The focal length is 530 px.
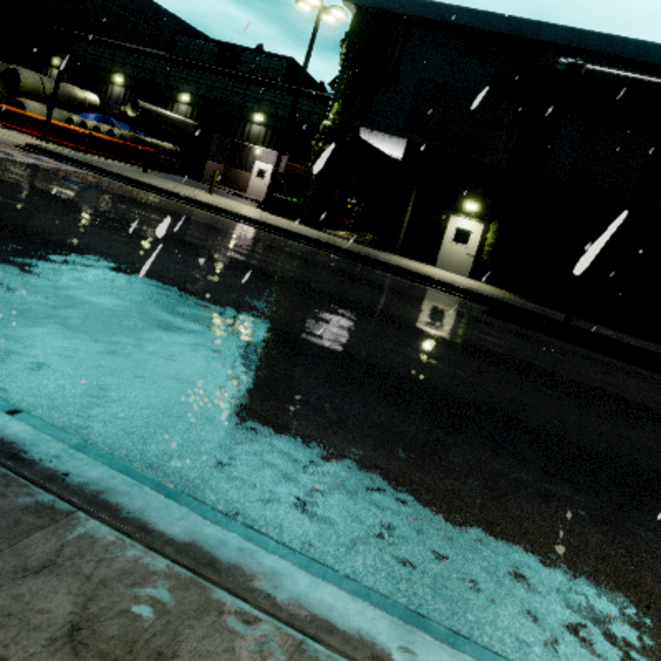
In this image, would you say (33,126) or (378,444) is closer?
(378,444)

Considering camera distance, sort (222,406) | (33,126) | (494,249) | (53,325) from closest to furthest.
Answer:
(222,406) → (53,325) → (494,249) → (33,126)

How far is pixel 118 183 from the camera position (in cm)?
2158

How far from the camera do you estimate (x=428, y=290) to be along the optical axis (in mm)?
16444

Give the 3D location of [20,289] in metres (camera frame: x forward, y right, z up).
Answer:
(6.60, -3.46, 0.53)

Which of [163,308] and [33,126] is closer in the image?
[163,308]

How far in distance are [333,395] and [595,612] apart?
10.3 ft

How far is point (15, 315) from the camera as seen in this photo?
229 inches

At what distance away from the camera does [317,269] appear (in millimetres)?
14319

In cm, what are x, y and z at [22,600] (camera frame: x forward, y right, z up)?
(237, -113, -99)

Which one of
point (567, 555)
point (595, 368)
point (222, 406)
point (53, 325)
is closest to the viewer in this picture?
point (567, 555)

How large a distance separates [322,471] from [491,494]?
1.50m

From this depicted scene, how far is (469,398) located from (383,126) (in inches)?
727

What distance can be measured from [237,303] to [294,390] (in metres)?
3.15

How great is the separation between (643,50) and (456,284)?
11.3 meters

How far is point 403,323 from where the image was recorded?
34.5 ft

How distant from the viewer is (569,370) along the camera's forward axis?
1055 cm

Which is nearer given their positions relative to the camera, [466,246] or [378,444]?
[378,444]

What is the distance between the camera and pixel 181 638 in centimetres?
234

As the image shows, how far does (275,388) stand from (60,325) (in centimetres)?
225

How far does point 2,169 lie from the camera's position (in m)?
15.9

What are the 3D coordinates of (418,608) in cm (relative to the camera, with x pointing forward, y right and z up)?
(317, 52, -153)

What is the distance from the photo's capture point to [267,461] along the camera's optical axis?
4.30m
